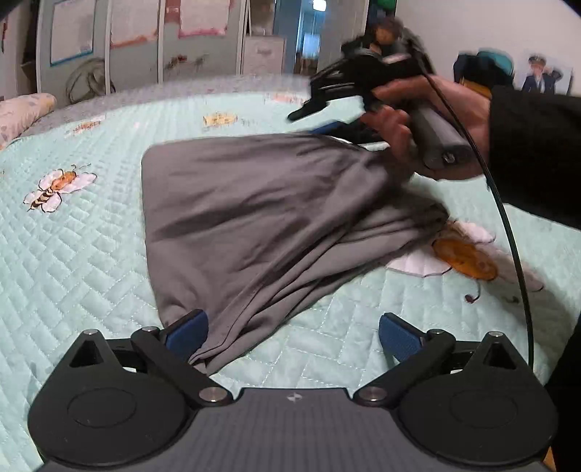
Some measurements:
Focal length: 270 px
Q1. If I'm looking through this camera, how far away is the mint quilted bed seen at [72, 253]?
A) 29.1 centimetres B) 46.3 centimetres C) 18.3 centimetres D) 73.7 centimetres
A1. C)

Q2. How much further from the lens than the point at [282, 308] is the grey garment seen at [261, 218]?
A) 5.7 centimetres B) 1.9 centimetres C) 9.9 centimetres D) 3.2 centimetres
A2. D)

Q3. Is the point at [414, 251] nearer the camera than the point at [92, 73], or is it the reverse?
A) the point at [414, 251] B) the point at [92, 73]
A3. A)

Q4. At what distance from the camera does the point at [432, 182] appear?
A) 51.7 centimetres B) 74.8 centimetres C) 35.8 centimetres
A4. C)

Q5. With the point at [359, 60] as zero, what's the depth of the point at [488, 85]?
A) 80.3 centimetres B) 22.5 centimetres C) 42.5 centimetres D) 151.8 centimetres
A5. A)

